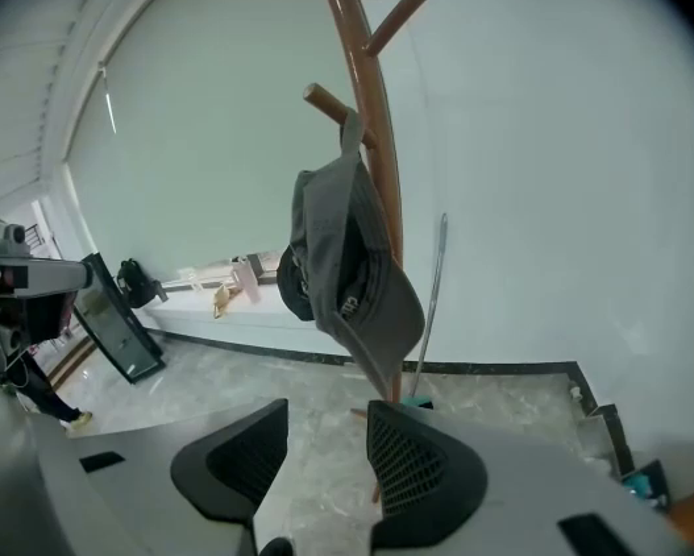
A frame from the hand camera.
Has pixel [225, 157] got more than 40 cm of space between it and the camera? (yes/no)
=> yes
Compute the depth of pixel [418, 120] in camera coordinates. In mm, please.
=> 439 mm
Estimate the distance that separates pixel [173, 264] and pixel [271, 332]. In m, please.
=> 0.986 m
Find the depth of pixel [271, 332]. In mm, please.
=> 1094 mm
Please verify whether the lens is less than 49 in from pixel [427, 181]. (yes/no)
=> yes
